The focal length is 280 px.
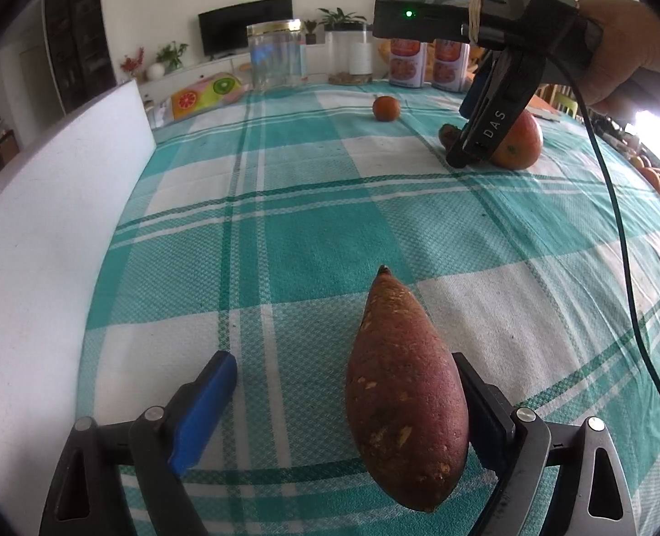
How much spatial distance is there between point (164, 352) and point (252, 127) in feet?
0.861

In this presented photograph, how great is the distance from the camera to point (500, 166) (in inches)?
8.65

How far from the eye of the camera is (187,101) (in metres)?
0.330

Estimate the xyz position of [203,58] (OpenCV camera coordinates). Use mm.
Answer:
(-1201, -1997, 1909)

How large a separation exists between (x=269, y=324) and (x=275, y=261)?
0.039 metres

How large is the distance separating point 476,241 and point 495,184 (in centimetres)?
8.3

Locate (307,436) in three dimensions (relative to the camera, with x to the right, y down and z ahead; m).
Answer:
(-0.009, 0.065, 0.095)

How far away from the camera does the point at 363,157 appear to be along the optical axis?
22.5cm

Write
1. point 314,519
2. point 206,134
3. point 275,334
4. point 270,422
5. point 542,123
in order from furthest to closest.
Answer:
point 542,123 > point 206,134 > point 275,334 > point 270,422 > point 314,519

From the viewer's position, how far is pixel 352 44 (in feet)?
1.157

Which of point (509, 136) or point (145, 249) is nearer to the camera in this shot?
point (145, 249)

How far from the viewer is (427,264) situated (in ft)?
0.484

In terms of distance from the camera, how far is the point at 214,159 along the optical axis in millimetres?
239

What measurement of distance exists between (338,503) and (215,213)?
0.605ft

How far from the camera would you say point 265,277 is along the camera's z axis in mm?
145

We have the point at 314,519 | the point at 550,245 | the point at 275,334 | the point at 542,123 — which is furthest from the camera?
the point at 542,123

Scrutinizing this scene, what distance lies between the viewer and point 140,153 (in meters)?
0.239

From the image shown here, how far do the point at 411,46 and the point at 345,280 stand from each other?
43.7cm

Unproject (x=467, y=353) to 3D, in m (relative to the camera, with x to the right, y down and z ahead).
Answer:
(0.063, 0.039, 0.113)

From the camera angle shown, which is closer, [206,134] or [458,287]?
[458,287]

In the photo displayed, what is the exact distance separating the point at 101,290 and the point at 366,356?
6.93 inches

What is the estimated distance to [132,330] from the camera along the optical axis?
12.5cm

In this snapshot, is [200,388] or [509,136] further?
[509,136]
